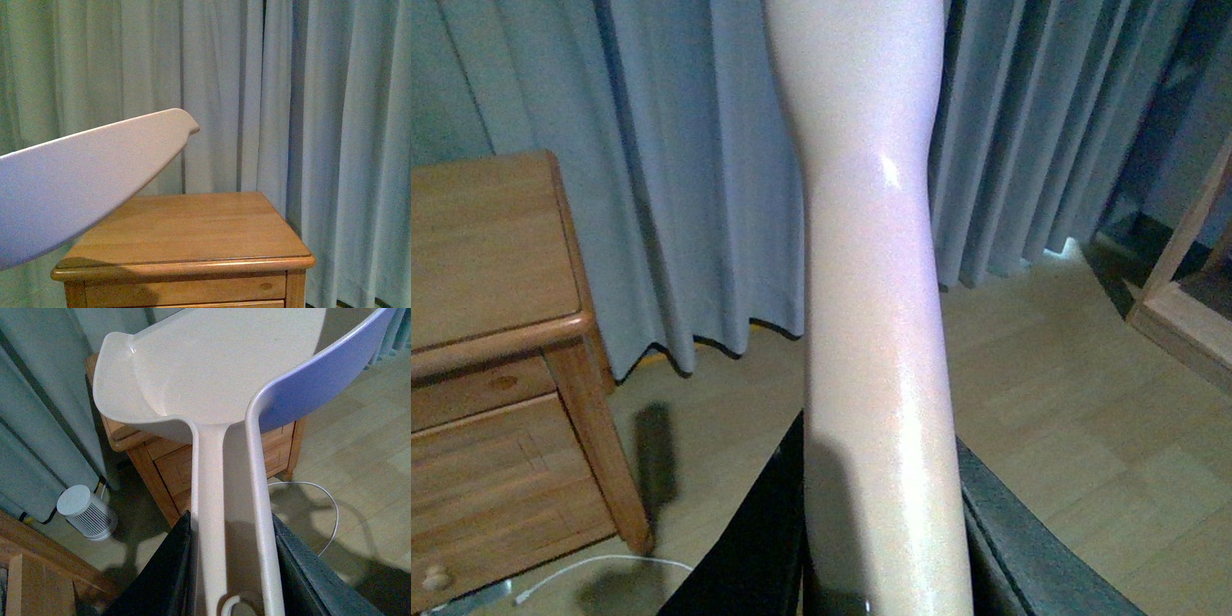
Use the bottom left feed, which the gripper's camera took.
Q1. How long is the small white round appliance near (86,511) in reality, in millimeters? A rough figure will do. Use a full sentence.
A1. From one end to the other, the small white round appliance near (86,511) is roughly 206 mm.

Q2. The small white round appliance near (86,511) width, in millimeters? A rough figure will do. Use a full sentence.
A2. The true width of the small white round appliance near (86,511) is 114 mm.

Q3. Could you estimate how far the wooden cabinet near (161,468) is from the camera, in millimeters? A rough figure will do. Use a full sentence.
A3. From the viewpoint of this photo, the wooden cabinet near (161,468) is 557 mm away.

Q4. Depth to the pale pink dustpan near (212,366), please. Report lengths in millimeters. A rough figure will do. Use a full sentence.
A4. The estimated depth of the pale pink dustpan near (212,366) from the camera is 225 mm.

